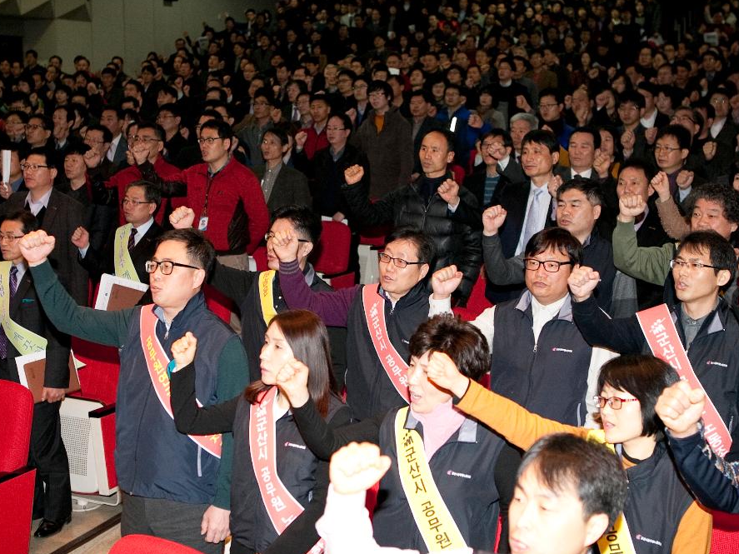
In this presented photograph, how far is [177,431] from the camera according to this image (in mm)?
3120

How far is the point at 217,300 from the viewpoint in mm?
5364

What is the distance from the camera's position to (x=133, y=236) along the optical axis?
5186 mm

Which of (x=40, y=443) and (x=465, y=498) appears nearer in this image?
(x=465, y=498)

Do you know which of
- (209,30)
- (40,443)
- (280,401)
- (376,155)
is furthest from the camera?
(209,30)

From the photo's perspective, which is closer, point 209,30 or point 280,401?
point 280,401

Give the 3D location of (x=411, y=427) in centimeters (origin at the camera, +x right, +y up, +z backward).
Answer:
(13, -46, -269)

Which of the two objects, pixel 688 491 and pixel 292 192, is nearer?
pixel 688 491

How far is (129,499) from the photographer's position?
3.16 m

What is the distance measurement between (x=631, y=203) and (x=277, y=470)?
7.21ft

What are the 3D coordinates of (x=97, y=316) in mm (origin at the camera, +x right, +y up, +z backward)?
(-1100, -159, -3596)

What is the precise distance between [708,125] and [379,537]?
680cm

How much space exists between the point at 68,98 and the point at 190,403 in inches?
329

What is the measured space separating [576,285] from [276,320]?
1.18m

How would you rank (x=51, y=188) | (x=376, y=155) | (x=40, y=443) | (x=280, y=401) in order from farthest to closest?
1. (x=376, y=155)
2. (x=51, y=188)
3. (x=40, y=443)
4. (x=280, y=401)

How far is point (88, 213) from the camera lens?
18.2ft

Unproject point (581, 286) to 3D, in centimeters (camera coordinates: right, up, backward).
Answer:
(80, -3, -326)

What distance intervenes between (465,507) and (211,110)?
6.85 metres

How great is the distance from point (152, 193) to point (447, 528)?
3.28 meters

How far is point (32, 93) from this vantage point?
1174cm

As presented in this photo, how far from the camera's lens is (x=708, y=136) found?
7914mm

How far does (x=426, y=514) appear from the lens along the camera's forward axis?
2.62m

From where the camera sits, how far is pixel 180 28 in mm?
19095
